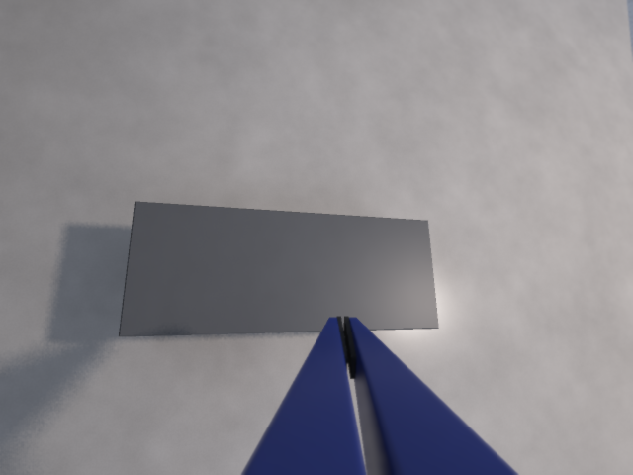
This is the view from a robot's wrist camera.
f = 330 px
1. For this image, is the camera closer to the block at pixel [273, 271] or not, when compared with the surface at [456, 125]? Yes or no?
yes
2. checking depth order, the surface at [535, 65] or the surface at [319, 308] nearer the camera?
the surface at [319, 308]
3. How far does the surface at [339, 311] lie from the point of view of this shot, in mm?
approx. 170 millimetres
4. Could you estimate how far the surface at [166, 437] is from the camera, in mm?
approx. 186 millimetres
